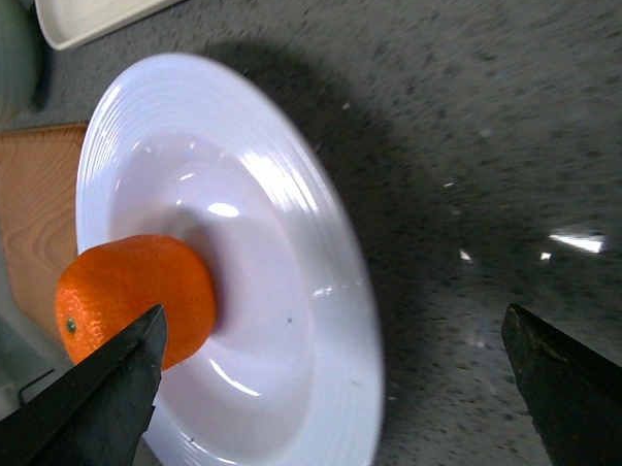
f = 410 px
### The plate at column 318, row 213: offset from the fingertips, in the hand frame in m? Use signs: + is right and up and forward.
+0.000, +0.008, +0.038

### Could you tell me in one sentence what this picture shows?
A shiny orange fruit-like object sits on a white plate on a dark speckled surface, with black gripper fingers at the lower edges.

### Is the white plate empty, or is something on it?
Something is on it

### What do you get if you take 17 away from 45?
28

### Distance from the jaw tips to the orange at column 131, row 292 along the approach axis in m?
0.065

### Where does the orange at column 131, row 292 sit laterally compared with the fingertips in m? Count right as positive.
-0.079

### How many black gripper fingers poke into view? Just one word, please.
Two

